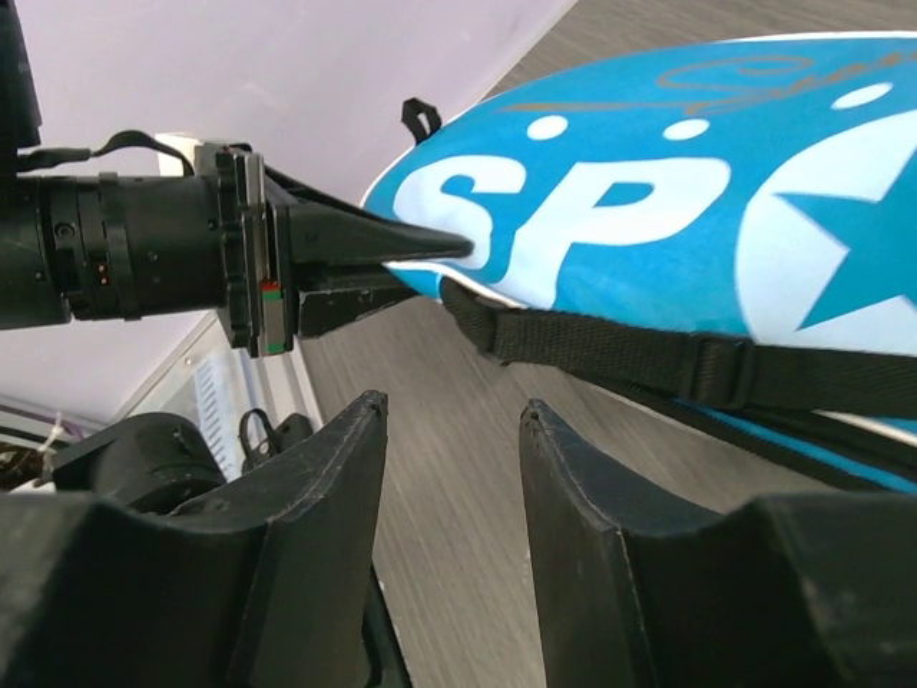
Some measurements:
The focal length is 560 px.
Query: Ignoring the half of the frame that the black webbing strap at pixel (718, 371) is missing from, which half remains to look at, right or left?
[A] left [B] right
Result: [B] right
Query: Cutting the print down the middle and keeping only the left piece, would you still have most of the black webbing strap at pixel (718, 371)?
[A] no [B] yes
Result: [A] no
